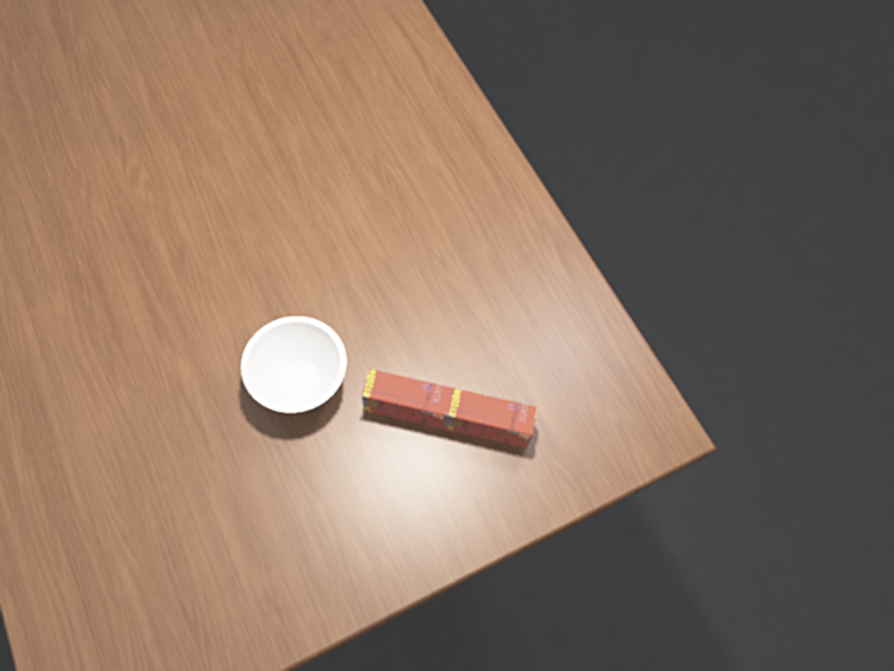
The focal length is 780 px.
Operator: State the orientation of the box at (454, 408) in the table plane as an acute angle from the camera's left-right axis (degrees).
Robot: 13 degrees.
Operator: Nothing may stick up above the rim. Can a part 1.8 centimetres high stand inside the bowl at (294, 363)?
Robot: Yes.
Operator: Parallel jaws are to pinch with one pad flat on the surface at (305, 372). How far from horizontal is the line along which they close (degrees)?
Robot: 90 degrees.
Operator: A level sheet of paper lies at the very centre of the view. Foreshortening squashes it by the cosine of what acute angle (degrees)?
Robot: 25 degrees.
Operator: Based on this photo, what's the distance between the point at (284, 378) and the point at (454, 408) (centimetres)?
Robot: 15.8 centimetres.
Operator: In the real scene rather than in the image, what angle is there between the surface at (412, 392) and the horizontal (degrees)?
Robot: 0 degrees.
